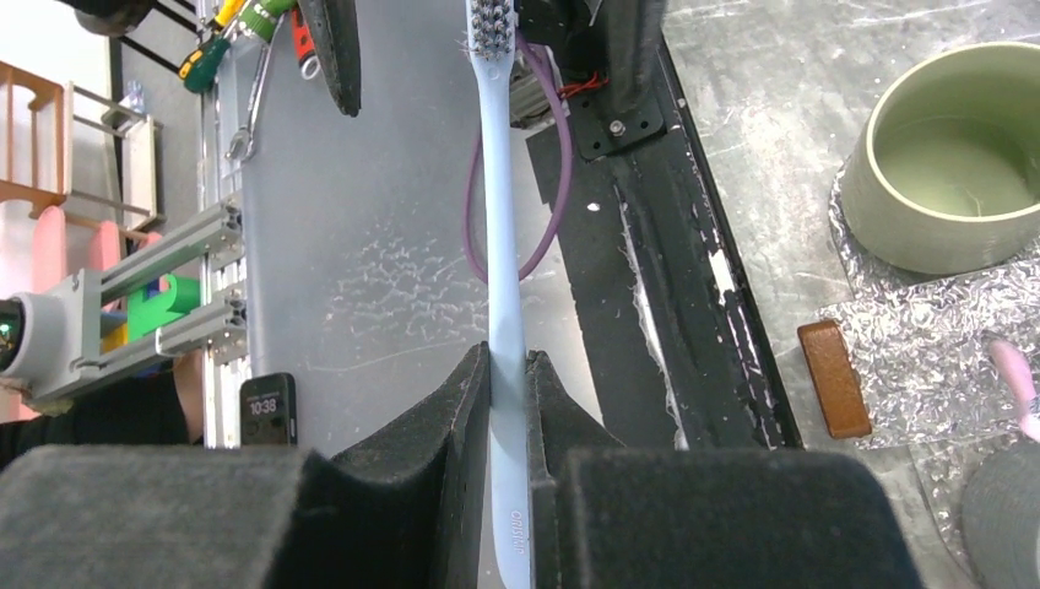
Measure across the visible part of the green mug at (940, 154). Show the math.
True span: about 11.8 cm
Opposite edges: (940, 55), (940, 274)
Apparent span = 274 - 55 = 219 px
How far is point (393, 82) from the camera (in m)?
0.557
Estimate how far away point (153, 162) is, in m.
2.266
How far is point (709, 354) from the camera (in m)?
0.371
